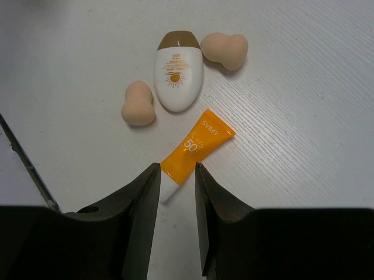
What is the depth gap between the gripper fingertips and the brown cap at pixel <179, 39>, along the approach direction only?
0.19 m more.
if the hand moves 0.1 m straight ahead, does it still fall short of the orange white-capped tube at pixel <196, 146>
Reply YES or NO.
NO
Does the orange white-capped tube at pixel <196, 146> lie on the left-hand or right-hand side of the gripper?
Right.
